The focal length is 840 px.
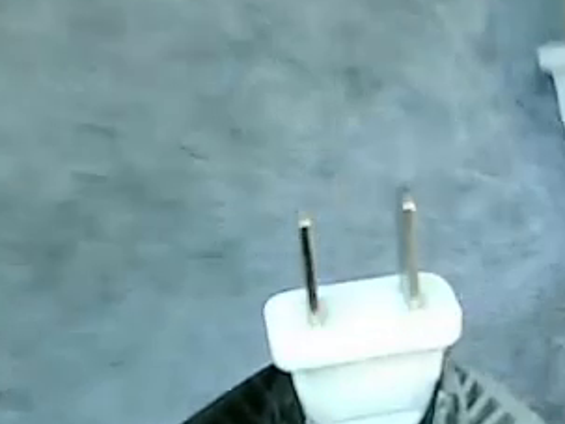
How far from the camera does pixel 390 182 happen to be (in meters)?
0.167

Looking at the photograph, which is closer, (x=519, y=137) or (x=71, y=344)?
(x=519, y=137)

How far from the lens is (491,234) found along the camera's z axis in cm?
16.5

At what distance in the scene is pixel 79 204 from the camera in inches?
7.30

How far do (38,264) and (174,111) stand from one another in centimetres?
4.8

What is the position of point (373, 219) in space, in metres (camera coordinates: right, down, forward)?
(0.018, 0.001, 0.170)

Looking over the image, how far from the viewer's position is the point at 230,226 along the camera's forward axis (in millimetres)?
178

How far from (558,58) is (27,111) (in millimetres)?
107

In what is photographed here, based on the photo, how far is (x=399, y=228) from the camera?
169mm

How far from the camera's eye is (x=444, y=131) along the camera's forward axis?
0.162 m

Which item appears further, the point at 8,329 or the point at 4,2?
the point at 8,329

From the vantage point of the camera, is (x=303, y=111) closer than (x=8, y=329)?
Yes

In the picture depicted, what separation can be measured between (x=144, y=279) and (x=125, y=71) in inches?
1.73

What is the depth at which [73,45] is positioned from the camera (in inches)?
6.92

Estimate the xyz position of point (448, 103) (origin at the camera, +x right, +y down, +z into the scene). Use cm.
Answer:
(3.2, -2.1, 16.1)

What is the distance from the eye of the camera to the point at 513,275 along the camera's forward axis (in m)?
0.166

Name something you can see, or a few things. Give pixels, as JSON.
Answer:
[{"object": "held plug", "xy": [362, 348]}]

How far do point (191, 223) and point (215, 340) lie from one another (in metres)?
0.027
